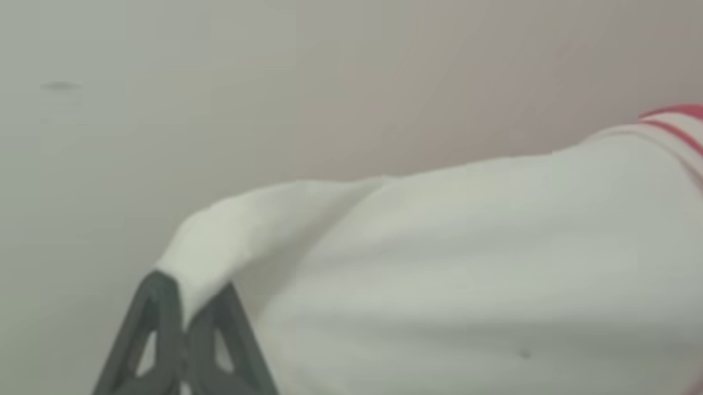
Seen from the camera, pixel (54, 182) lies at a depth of 28.7 centimeters.
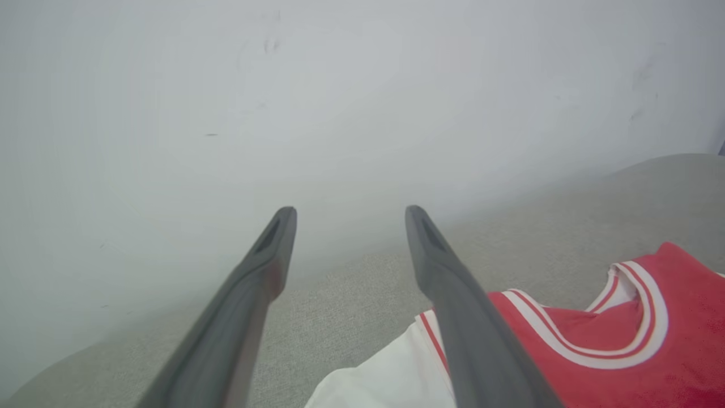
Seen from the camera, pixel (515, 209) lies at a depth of 39.2 centimeters.
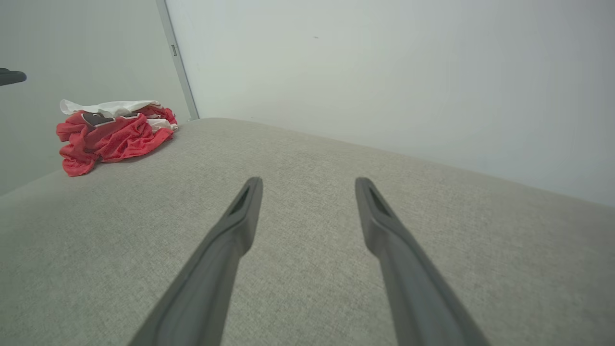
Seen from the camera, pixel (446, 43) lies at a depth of 38.7 centimeters.
